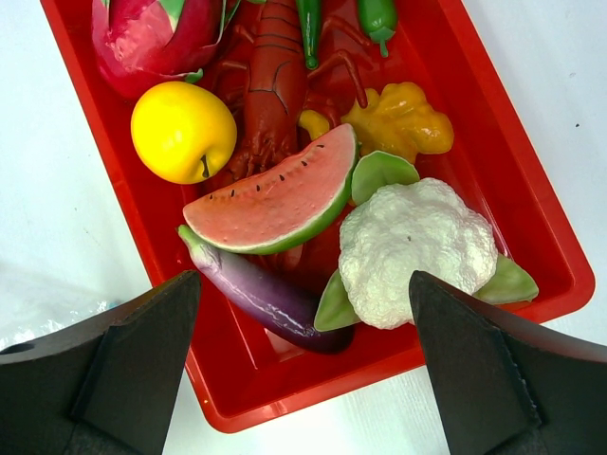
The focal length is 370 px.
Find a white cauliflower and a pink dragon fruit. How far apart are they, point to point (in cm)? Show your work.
White cauliflower: pixel (413, 248), depth: about 24.4 cm
Pink dragon fruit: pixel (153, 39), depth: about 28.3 cm
Gap across the image: about 24.7 cm
Depth gap = 28.3 - 24.4 = 3.9 cm
Total distance = sqrt(gap across the image^2 + depth gap^2) = sqrt(24.7^2 + 3.9^2) = 25.0 cm
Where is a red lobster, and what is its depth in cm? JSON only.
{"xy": [276, 85], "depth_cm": 29.4}
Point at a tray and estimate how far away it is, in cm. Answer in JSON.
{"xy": [531, 218], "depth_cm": 25.5}
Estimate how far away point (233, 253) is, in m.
0.305
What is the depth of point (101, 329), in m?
0.087
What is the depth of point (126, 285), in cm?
38.4
